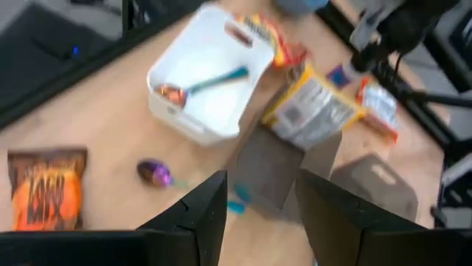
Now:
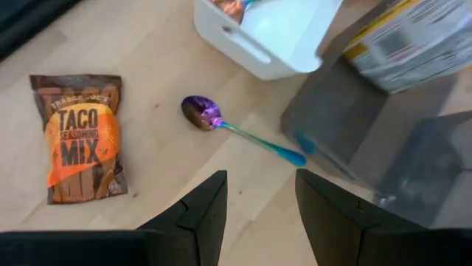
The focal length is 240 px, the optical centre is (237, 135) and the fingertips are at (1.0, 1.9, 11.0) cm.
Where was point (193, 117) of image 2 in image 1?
[148, 176]
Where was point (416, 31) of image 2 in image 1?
[303, 107]
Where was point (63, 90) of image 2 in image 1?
[35, 161]
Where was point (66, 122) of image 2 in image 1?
[36, 187]
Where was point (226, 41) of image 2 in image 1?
[172, 120]
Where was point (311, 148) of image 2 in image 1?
[249, 198]
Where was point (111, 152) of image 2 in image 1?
[74, 210]
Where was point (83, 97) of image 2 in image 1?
[53, 166]
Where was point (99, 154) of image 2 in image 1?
[63, 212]
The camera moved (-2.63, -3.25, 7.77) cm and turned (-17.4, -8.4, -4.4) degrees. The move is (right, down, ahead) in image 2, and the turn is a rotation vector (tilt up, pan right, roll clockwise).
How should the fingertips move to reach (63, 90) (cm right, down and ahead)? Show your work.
In image 1: (35, 161)
Lens distortion: small
With the camera's turn undone = (35, 161) rotated by (17.4, 8.4, 4.4) degrees = (87, 75)
Parallax in x = 87 − 63 = 24 px
Pixels from centre = 87 − 237 = -150 px
Depth = (focal length × move right − pixels from centre × move ahead) ÷ parallax = (240 × (-2.63) − (-150) × 7.77) ÷ 24 = (-631.2 − (-1165.5)) ÷ 24 = 534.3 ÷ 24 = 22.3 cm
Right of the camera ≈ -16.6 cm
Down from the camera ≈ -4.3 cm
Offset = (right, down, depth) − fingertips = (-16.6, -4.3, 22.3) − (1.0, 1.9, 11.0) = (-17.6, -6.2, 11.3) cm
If I closed now, would that point be between the fingertips? no
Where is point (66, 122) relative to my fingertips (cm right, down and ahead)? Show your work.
In image 1: (36, 187)
Lens distortion: small, but the shift is too small to rely on once the turn is undone
Estimated depth ≈ 21.9 cm
Right of the camera ≈ -15.9 cm
Down from the camera ≈ -1.2 cm
Offset = (right, down, depth) − fingertips = (-15.9, -1.2, 21.9) − (1.0, 1.9, 11.0) = (-16.9, -3.1, 10.9) cm
If I closed now, would that point be between the fingertips? no
